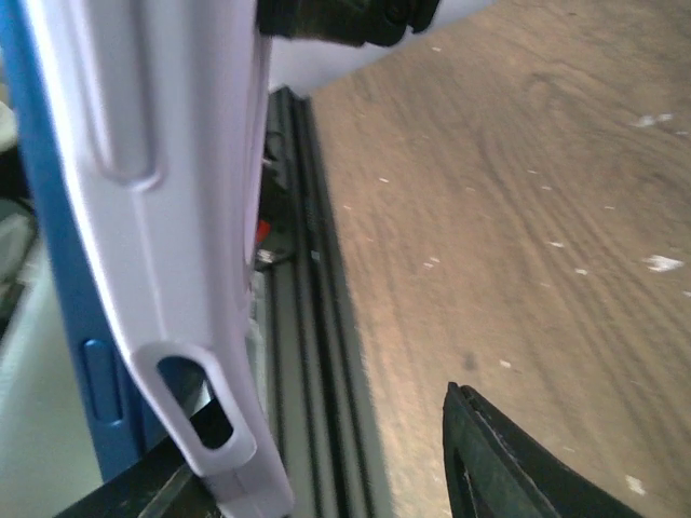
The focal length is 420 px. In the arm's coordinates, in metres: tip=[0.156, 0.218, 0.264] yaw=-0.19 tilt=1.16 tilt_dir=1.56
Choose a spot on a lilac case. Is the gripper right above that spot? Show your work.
Lilac case: pixel (161, 217)
Where the gripper would land: (350, 410)
Gap right in the image ≈ 0.007 m, after correcting for the viewing angle (in raw pixels, the point is left of the landing spot)
Gap up in the image ≈ -0.003 m
Image right, in the arm's axes = (cos(yaw), sin(yaw)) = (cos(-0.19), sin(-0.19)) = (0.982, -0.189)
Image up, in the arm's axes = (-sin(yaw), cos(yaw)) = (0.189, 0.982)
Move = gap right × image right + gap up × image up = 0.007 × (0.982, -0.189) + (-0.003) × (0.189, 0.982) = (0.006, -0.004) m
New position = tip + move = (0.156, 0.218) + (0.006, -0.004) = (0.162, 0.214) m
Length of the move = √(0.006² + (-0.004)²) = 0.007 m
Lined up (within 0.02 m)? 0.007 < 0.02, so yes
